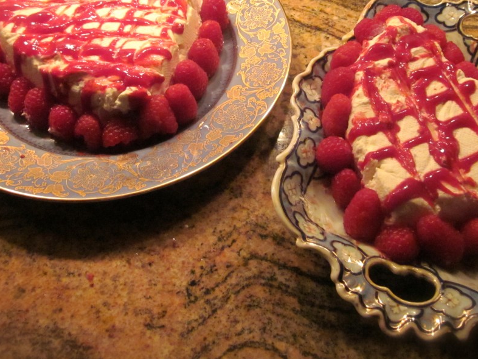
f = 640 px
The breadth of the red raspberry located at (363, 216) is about 2 cm.
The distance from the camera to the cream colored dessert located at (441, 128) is 32 cm.
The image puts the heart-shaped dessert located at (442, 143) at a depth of 32 cm.
